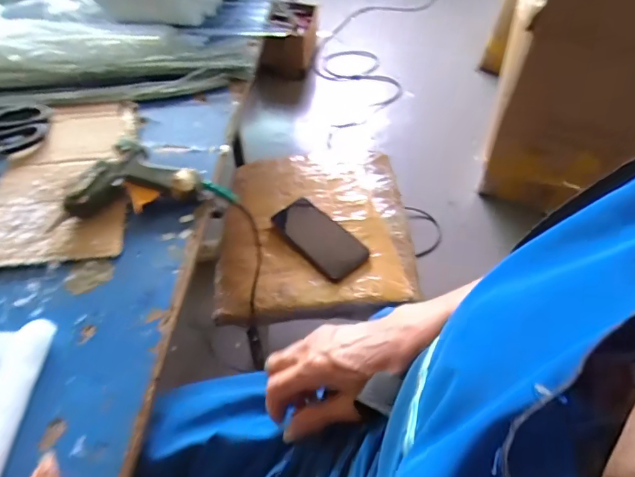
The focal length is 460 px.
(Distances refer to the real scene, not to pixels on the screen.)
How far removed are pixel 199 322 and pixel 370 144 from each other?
90.2 centimetres

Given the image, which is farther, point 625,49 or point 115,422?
point 625,49

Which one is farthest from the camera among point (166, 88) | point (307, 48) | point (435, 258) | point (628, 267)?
point (307, 48)

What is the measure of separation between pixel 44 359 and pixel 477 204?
4.357ft

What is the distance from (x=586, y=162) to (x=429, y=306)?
3.306ft

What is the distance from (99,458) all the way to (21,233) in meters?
0.253

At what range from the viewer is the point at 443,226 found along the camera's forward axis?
4.514 ft

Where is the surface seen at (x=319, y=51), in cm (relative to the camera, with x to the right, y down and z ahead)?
(1.0, -81.7, 198.9)

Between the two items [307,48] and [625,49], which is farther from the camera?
[307,48]

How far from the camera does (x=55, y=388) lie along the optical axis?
1.215ft

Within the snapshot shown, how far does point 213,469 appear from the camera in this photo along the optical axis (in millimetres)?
365

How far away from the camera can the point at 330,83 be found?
6.219 feet

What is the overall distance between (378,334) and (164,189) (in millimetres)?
284

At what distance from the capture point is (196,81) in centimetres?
65.4

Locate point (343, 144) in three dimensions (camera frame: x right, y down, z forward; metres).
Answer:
(0.095, -0.344, 1.672)

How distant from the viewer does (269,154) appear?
1.622 metres

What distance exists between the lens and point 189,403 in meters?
0.420

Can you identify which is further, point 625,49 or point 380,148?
point 380,148

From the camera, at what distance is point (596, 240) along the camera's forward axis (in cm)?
21.6

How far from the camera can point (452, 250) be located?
134.5cm

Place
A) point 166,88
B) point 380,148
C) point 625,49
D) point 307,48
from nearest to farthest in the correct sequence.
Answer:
point 166,88 < point 625,49 < point 380,148 < point 307,48

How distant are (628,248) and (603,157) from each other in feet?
3.662

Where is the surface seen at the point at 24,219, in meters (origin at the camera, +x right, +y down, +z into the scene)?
(-0.306, -0.019, 0.476)
